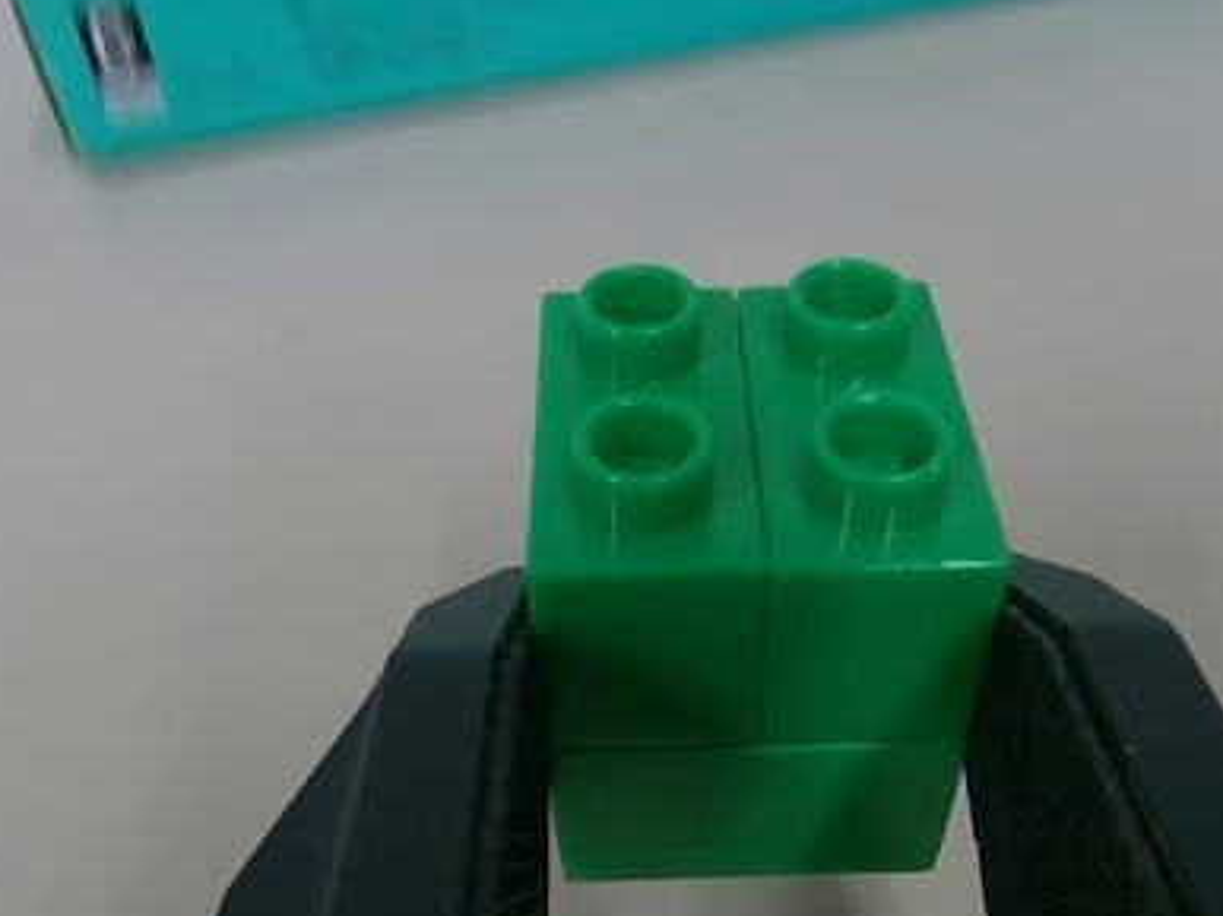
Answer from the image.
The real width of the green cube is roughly 3.1 cm.
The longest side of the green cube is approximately 4.9 cm.
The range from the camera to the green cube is 8.2 cm.
